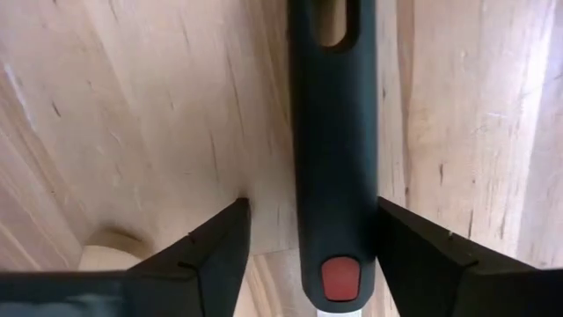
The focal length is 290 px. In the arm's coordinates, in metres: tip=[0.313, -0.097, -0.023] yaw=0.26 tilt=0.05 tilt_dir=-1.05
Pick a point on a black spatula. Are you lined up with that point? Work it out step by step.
Black spatula: at (332, 176)
Where the gripper would land: (314, 208)
Gap right in the image ≈ 0.002 m
Gap up in the image ≈ 0.024 m
Image right, in the arm's axes = (cos(yaw), sin(yaw)) = (cos(0.26), sin(0.26)) = (0.966, 0.257)
Image up, in the arm's axes = (-sin(yaw), cos(yaw)) = (-0.257, 0.966)
Move = gap right * image right + gap up * image up = 0.002 * (0.966, 0.257) + 0.024 * (-0.257, 0.966) = (-0.004, 0.024) m
New position = tip + move = (0.313, -0.097) + (-0.004, 0.024) = (0.309, -0.073) m
Distance to move = sqrt((-0.004)^2 + 0.024^2) = 0.024 m
Lined up (within 0.02 m)? 0.024 >= 0.02, so no
